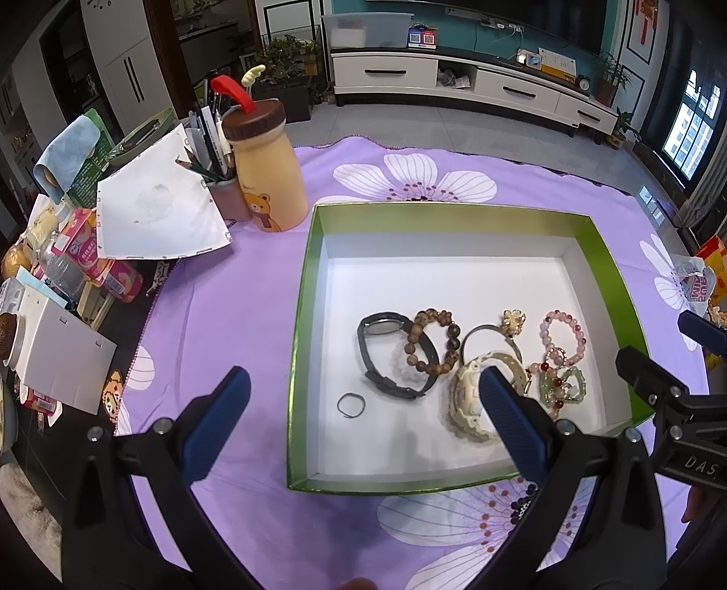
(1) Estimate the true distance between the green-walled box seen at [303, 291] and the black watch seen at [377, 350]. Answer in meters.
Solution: 0.09 m
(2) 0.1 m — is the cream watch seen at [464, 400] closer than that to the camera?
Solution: no
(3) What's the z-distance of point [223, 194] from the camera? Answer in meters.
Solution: 0.28 m
